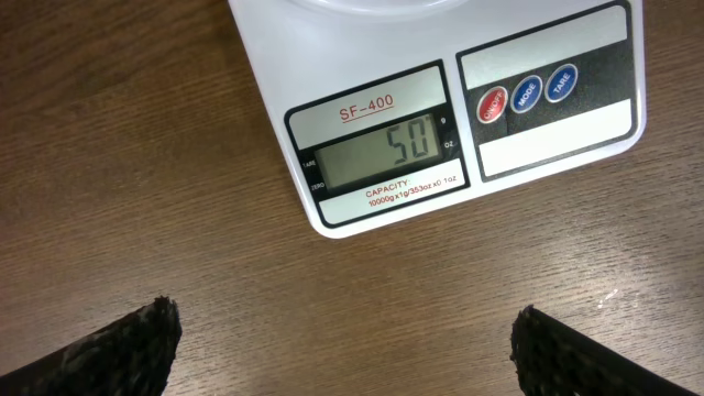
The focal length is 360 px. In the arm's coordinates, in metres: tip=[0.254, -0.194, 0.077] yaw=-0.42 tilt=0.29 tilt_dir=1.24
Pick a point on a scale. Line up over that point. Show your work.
Scale: at (551, 131)
Where the gripper would land: (355, 236)
Offset right in the picture ≈ 0.084 m
Offset up in the picture ≈ 0.053 m
Picture right, in the arm's axes = (cos(yaw), sin(yaw)) = (cos(-0.42), sin(-0.42)) = (0.913, -0.408)
Picture up, in the arm's axes = (-sin(yaw), cos(yaw)) = (0.408, 0.913)
Move = offset right · picture right + offset up · picture up = 0.084 · (0.913, -0.408) + 0.053 · (0.408, 0.913) = (0.098, 0.014) m
Target = tip + move = (0.254, -0.194) + (0.098, 0.014) = (0.352, -0.180) m
Length of the move = √(0.098² + 0.014²) = 0.099 m
Lined up before moving (within 0.02 m)? 0.099 ≥ 0.02, so no
